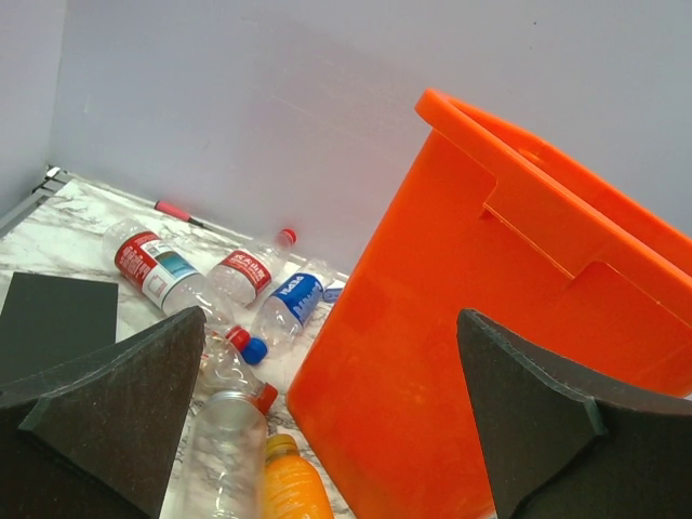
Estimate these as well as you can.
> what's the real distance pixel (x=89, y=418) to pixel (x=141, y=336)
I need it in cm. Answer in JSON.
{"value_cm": 3.3}
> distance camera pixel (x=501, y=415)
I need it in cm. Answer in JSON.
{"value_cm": 10.8}
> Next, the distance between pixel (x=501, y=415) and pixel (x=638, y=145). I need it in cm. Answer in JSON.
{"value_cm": 76.2}
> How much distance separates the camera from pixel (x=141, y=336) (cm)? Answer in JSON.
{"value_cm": 11.4}
